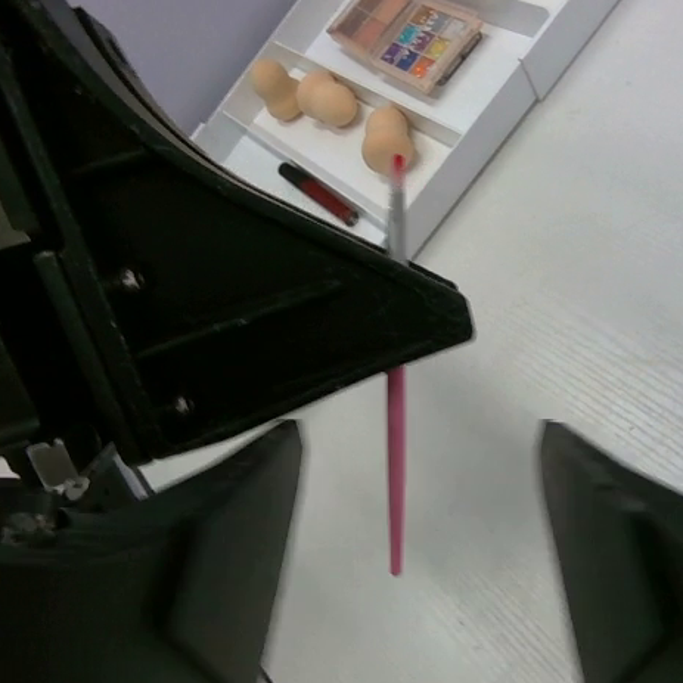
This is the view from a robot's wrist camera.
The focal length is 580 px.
1. How far must I push the gripper forward so the fingertips line up with the eyeshadow palette?
1) 15.8 in 2) 7.4 in 3) 3.5 in
1) 15.8 in
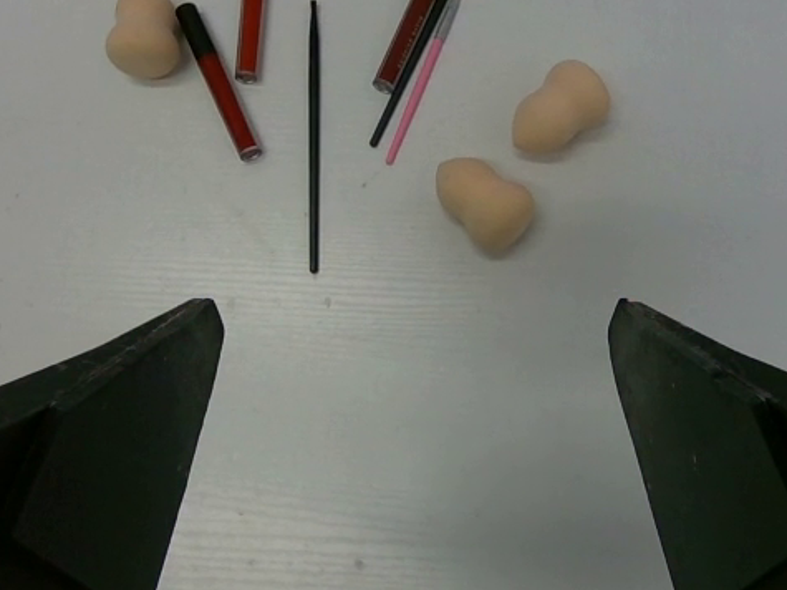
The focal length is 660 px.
2. How far must I push the gripper forward so the fingertips line up with the pink brush?
1) 6.1 in 2) 10.7 in 3) 2.0 in 4) 3.4 in
2) 10.7 in
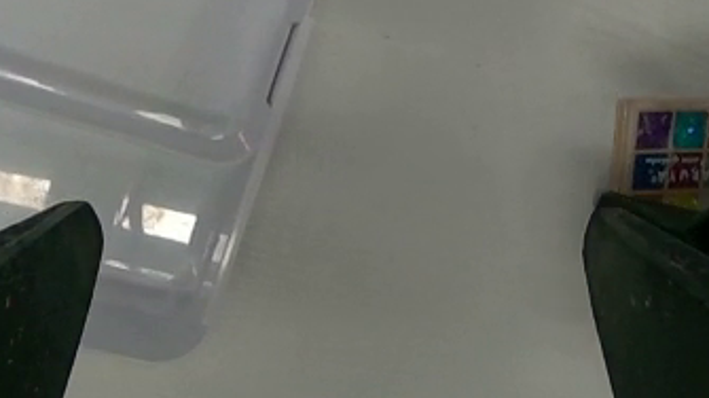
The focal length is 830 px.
3. How far must I push the gripper forward so the fingertips line up with the glitter palette?
1) 8.6 in 2) 17.8 in 3) 6.0 in 4) 12.4 in
3) 6.0 in
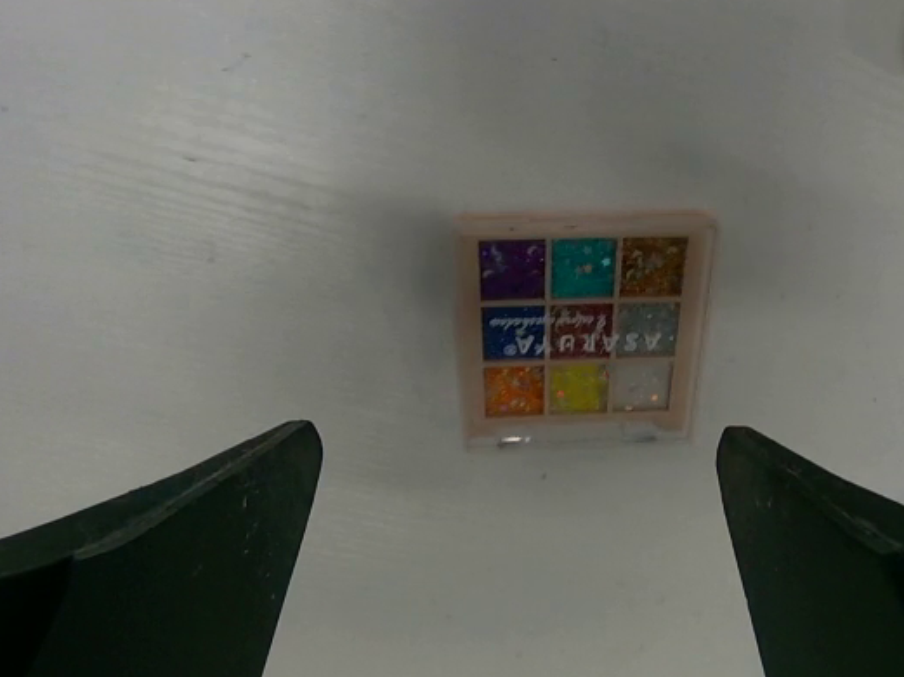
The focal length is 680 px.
4. How far must I push the gripper forward so the fingertips line up with the glitter palette?
1) 2.0 in 2) 7.9 in 3) 4.0 in 4) 15.9 in
1) 2.0 in
